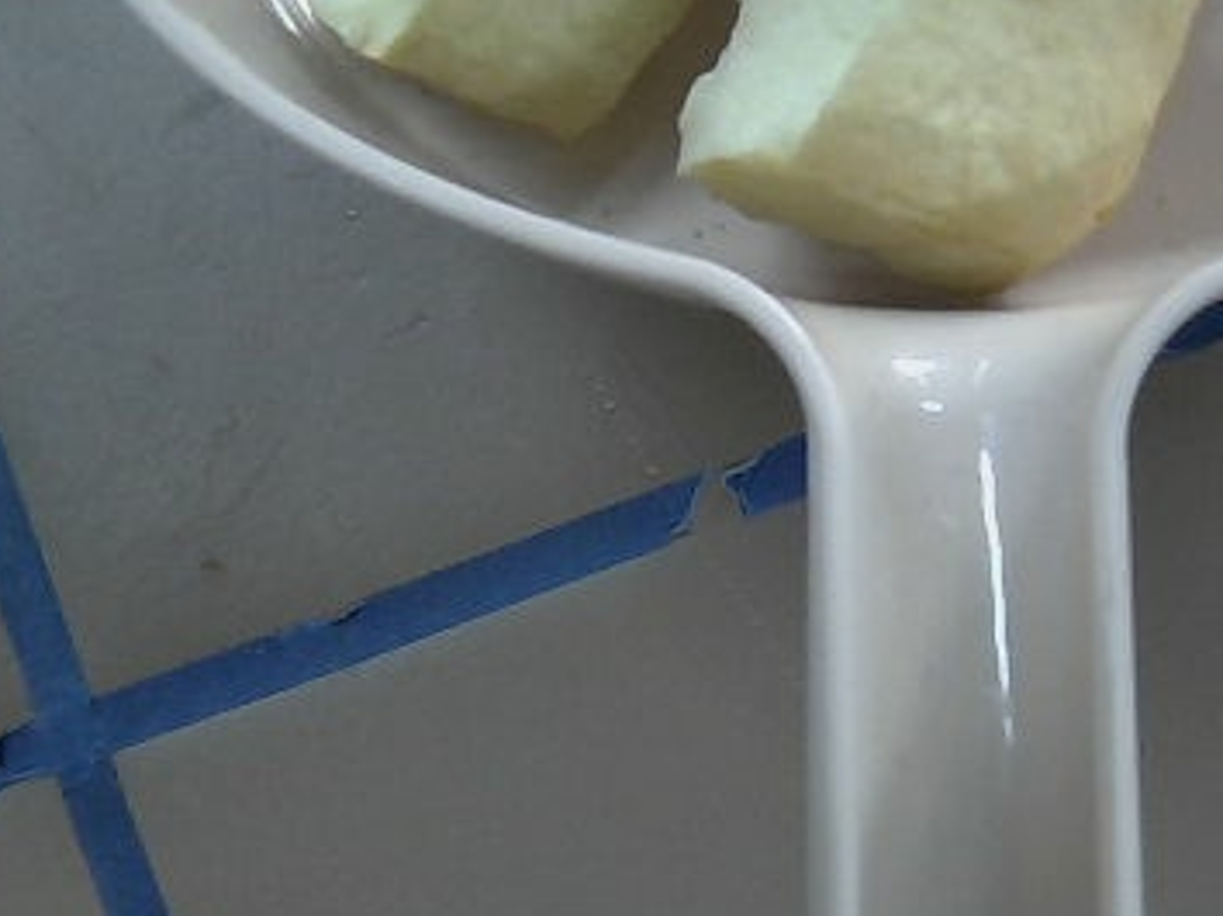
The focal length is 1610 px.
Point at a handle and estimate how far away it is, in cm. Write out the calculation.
Pixel: (979, 900)
Edges: (815, 882), (1139, 879)
Span in pixels = √((1139 - 815)² + (882 - 879)²) = 324 px
True span ≈ 2.8 cm
Depth = focal length · true span / span in pixels = 1610 · 2.8 / 324 = 13.9 cm
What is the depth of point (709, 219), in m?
0.218
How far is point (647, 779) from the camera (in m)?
0.269
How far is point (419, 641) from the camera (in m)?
0.270
